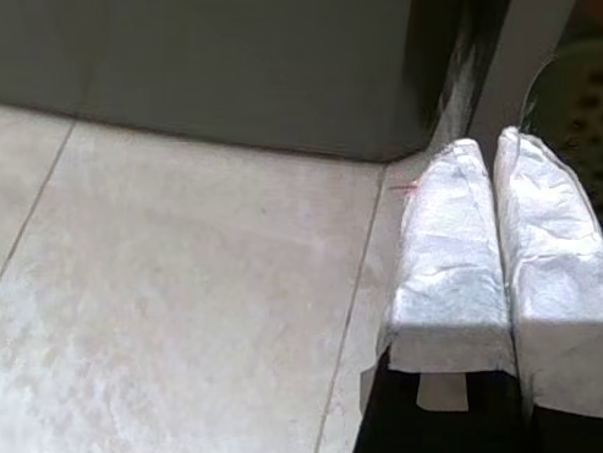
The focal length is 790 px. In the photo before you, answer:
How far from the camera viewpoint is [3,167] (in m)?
0.906

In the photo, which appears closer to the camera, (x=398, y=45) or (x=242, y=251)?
(x=398, y=45)

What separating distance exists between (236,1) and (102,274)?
32.5 centimetres

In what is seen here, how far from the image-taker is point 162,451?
77.2 cm

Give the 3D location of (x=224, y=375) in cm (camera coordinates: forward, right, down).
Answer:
(80.3, -7.3, 14.5)

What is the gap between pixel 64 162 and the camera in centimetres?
91.0

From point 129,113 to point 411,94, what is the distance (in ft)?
1.023

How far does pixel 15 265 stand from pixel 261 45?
13.62 inches

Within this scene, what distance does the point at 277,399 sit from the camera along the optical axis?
791 mm

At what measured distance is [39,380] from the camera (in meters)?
0.803

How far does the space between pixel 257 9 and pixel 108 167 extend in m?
0.300

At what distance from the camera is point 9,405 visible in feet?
2.603

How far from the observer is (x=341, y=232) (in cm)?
87.1

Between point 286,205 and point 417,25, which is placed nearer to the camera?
point 417,25

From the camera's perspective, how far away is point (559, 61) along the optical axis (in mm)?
598

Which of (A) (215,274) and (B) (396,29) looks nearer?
(B) (396,29)

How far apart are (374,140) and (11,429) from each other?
448 mm

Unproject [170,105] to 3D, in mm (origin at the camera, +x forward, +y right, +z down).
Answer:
(853, -135, -128)

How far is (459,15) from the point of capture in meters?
0.689

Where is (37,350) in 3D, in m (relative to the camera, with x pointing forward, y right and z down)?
(0.816, -0.252, 0.119)

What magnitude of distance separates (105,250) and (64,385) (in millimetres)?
143
